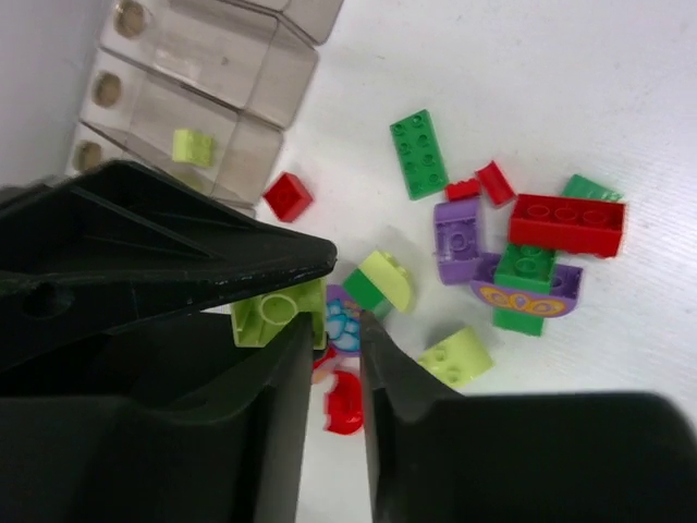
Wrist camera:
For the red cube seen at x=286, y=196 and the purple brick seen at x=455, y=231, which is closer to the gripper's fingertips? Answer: the purple brick
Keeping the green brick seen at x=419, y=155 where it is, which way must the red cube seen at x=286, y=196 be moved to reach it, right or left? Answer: right
